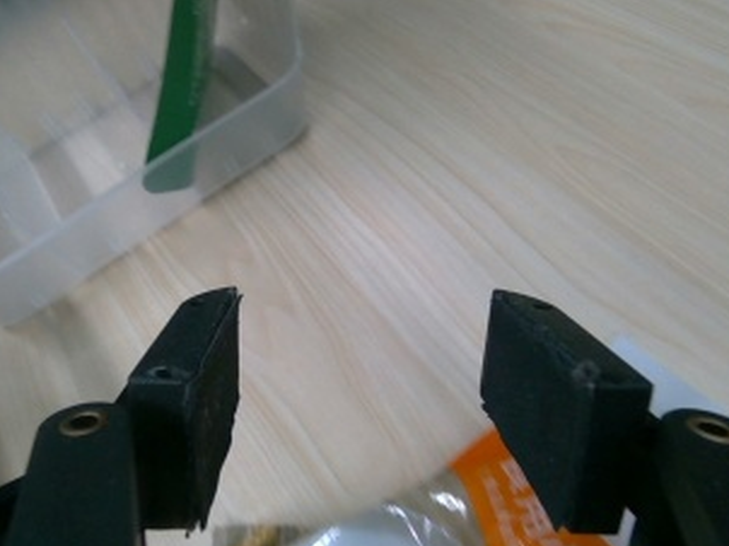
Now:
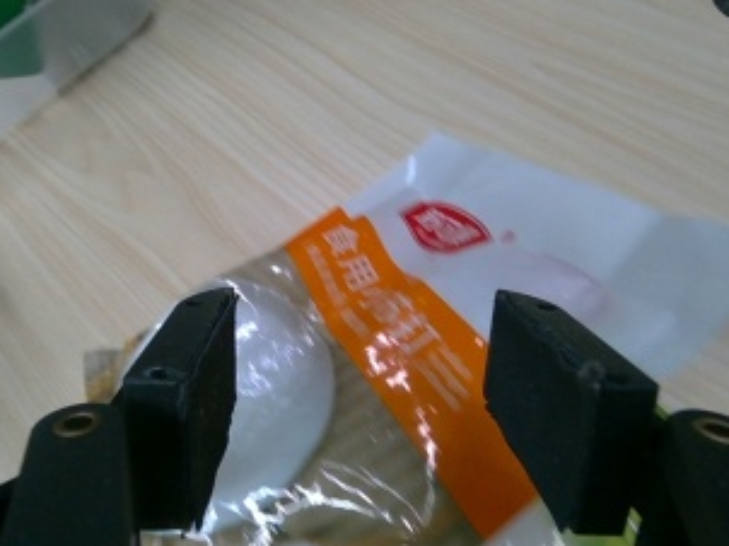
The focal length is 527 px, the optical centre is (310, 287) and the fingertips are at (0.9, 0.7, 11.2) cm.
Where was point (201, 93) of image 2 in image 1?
[354, 229]
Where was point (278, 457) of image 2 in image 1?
out of view
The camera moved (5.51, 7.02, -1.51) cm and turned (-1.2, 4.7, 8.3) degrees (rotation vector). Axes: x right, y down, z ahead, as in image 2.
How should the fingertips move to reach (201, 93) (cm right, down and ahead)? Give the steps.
In image 1: (354, 229)
Lens distortion: small
With the camera's turn undone = (354, 229) rotated by (1.2, -4.7, -8.3) degrees = (301, 215)
Disparity in y = 215 − 93 = 122 px
Pixels from centre = 215 − 287 = -72 px
Depth = (focal length × move down − pixels from centre × move ahead) / disparity = (527 × 7.02 − (-72) × (-1.51)) / 122 = (3699.54 − 108.72) / 122 = 3590.82 / 122 = 29.4 cm
Right of the camera = (x − centre x) × depth / focal length = (201 − 310) × 29.4 / 527 = -6.1 cm
Down from the camera = (y − centre y) × depth / focal length = (93 − 287) × 29.4 / 527 = -10.8 cm
Offset = (right, down, depth) − fingertips = (-6.1, -10.8, 29.4) − (0.9, 0.7, 11.2) = (-7.0, -11.5, 18.2) cm
Would the fingertips close on that exact spot? no
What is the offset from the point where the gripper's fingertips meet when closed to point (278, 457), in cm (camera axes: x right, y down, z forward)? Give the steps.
In image 1: out of view, so can't triangulate
Depth ≈ 15.6 cm
Right of the camera = (x − centre x) × depth / focal length = (278 − 310) × 15.6 / 527 = -0.9 cm
Down from the camera = (y − centre y) × depth / focal length = (457 − 287) × 15.6 / 527 = 5.0 cm
Offset = (right, down, depth) − fingertips = (-0.9, 5.0, 15.6) − (0.9, 0.7, 11.2) = (-1.8, 4.3, 4.4) cm
Would the fingertips close on that exact spot? no
